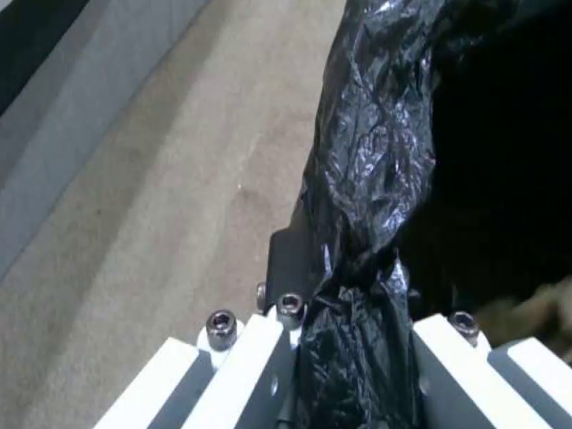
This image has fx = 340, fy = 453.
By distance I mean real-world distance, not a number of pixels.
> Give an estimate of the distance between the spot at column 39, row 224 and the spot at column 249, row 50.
approx 41.1 cm
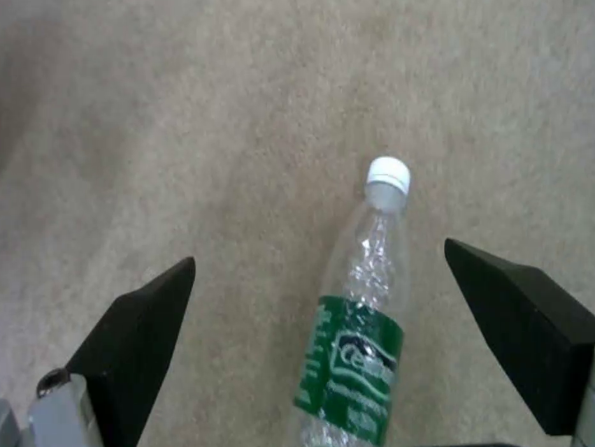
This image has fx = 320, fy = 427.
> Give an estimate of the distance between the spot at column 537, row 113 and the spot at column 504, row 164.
approx 4.8 cm
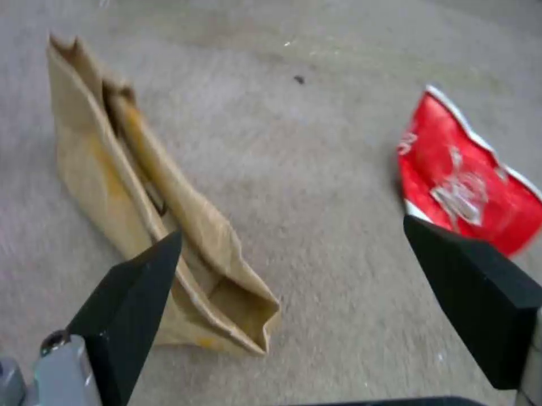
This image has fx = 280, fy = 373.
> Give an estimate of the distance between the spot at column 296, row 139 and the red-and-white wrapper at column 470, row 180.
approx 17.7 cm
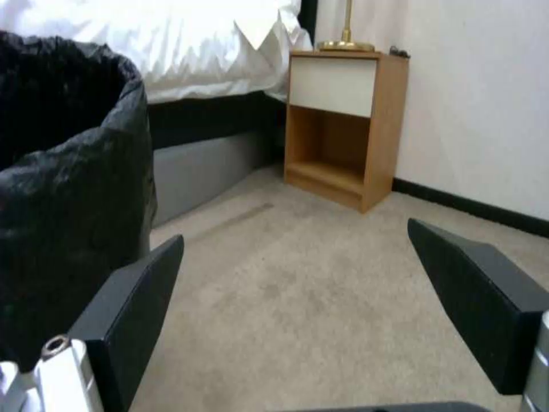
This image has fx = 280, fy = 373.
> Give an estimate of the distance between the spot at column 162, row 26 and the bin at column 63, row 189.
approx 64.7 cm
